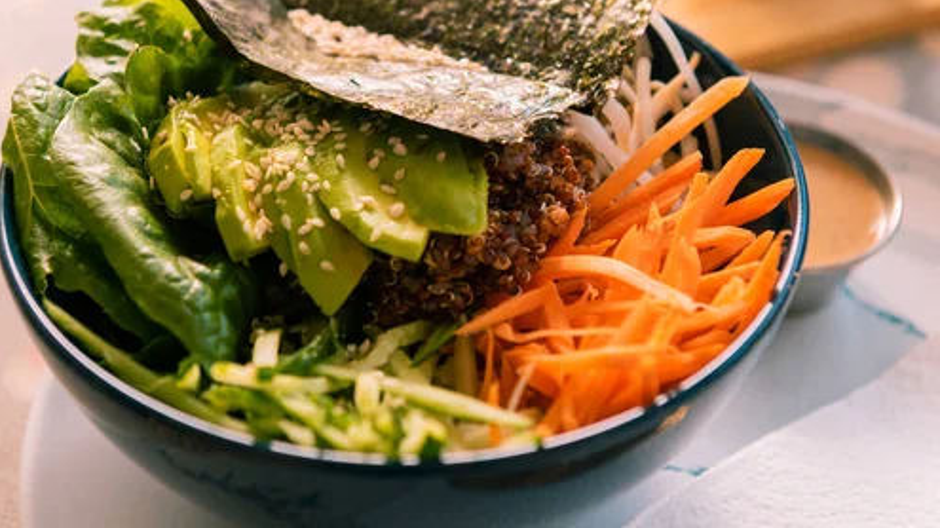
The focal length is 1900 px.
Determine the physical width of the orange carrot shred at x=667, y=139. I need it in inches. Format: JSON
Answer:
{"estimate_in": 0.2}
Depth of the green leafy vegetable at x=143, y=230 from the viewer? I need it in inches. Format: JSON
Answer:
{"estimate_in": 15.8}
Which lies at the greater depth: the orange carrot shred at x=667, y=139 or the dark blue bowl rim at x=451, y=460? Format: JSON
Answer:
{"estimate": "orange carrot shred"}
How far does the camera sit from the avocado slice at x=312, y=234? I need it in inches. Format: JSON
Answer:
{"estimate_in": 15.5}
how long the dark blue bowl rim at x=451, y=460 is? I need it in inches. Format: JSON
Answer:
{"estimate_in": 5.7}
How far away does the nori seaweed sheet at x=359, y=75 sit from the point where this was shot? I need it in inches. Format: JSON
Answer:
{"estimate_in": 17.1}
